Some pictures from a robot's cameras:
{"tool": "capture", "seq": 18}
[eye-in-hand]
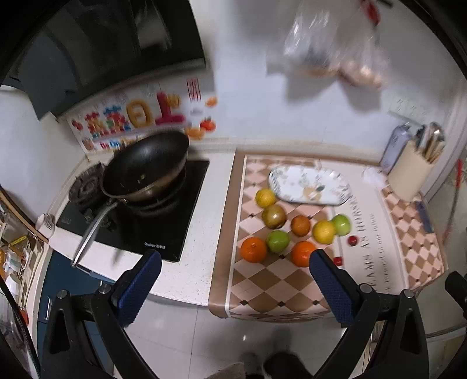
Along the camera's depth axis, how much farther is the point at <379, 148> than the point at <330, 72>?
20.4 cm
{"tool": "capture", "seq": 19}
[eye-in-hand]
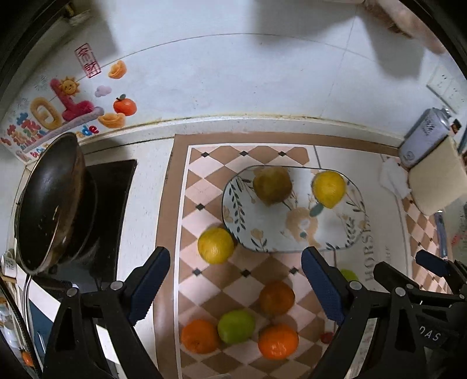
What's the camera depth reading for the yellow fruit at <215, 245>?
25.4 cm
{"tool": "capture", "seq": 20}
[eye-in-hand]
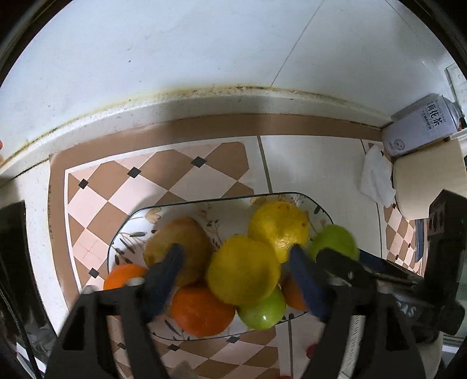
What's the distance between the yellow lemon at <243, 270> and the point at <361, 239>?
24.6 cm
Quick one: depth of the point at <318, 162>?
24.7 cm
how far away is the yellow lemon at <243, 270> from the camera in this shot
12.2 cm
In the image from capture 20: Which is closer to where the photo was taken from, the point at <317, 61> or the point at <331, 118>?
the point at <317, 61>
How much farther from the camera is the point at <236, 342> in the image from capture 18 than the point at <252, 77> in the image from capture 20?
66.1 cm
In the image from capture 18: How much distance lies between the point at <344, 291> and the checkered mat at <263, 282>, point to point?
35.2 cm
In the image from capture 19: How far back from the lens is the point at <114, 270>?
28.1 cm
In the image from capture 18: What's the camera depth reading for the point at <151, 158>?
58.8 cm
